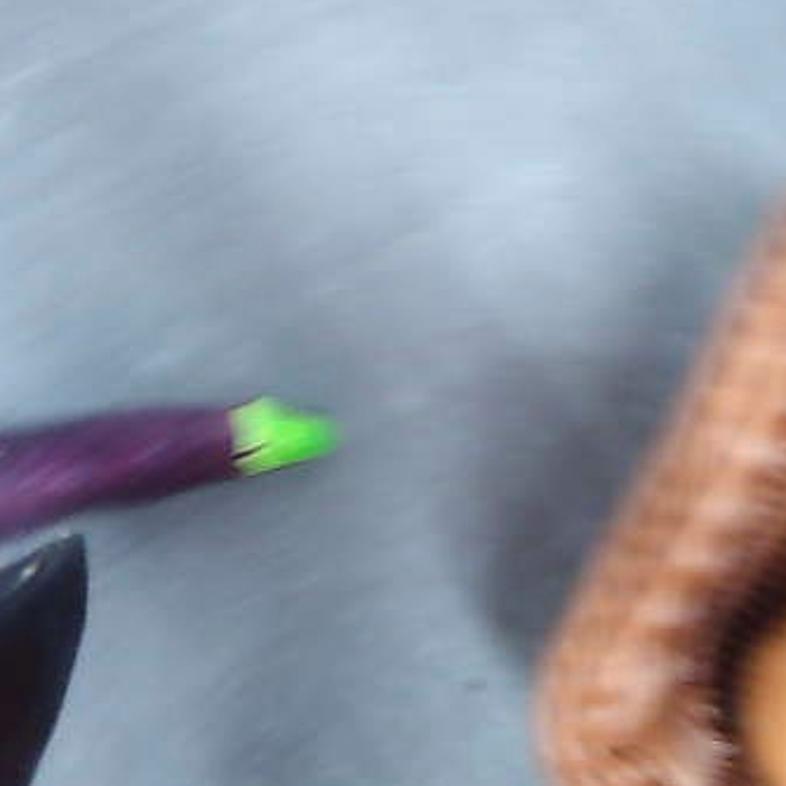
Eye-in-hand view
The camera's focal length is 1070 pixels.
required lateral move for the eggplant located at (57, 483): left
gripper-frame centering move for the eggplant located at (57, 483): 0.13m to the left and 0.10m down
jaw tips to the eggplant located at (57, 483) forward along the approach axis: 0.21m
